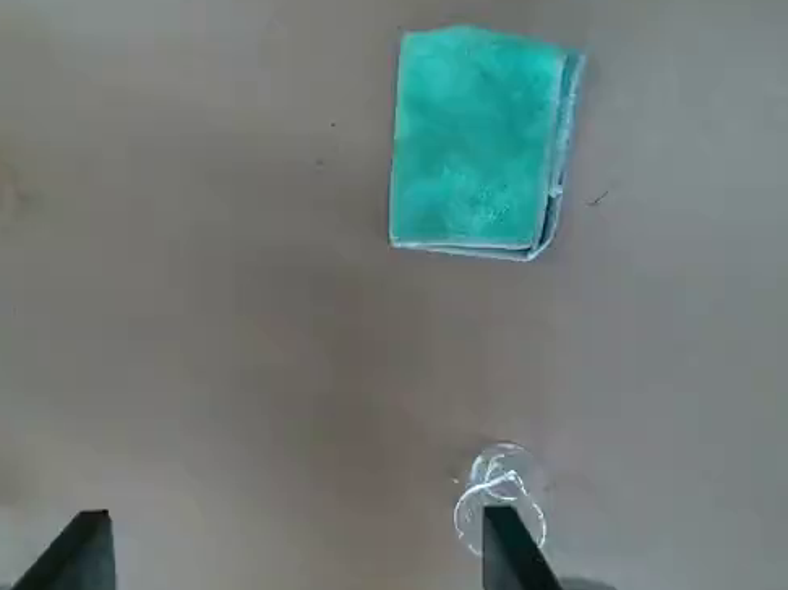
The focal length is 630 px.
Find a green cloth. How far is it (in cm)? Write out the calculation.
Pixel: (485, 98)
Endpoints: (469, 254), (494, 33)
Size in pixels = √((494 − 469)² + (254 − 33)²) = 222 px
Actual size ≈ 14.7 cm
Distance from the camera = focal length × actual size / size in pixels = 630 × 14.7 / 222 = 41.7 cm
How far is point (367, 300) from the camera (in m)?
0.486
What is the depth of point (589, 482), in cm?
45.8
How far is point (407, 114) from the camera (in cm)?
43.2
